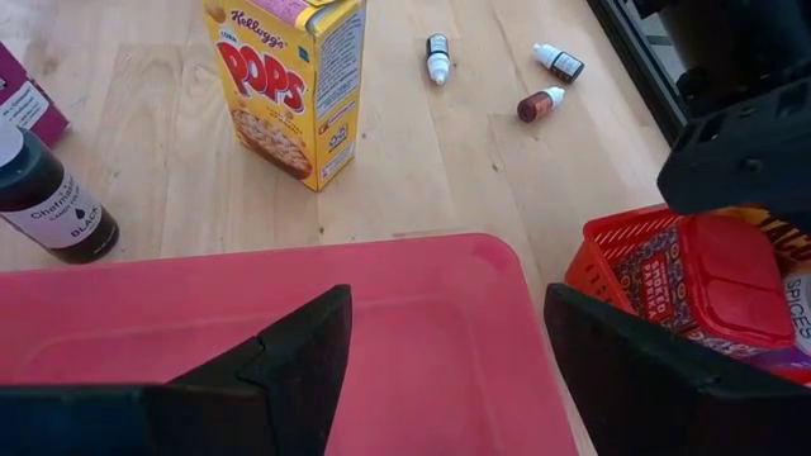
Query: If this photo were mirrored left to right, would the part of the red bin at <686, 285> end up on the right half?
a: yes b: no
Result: b: no
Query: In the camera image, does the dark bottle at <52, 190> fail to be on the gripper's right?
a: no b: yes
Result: b: yes
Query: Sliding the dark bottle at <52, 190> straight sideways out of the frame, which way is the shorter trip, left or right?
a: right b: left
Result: b: left
